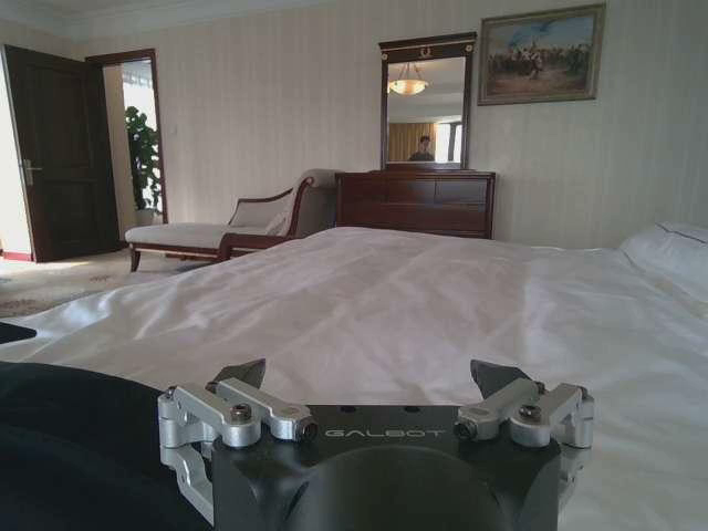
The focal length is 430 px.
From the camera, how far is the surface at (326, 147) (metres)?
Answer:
3.774 metres
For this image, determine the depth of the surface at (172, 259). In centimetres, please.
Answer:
429.9 centimetres
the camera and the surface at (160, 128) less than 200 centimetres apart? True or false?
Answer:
False
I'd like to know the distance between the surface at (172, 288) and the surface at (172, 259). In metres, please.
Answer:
3.796 metres
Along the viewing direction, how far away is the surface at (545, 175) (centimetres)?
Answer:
320.9 centimetres
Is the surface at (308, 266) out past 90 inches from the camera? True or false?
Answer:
False
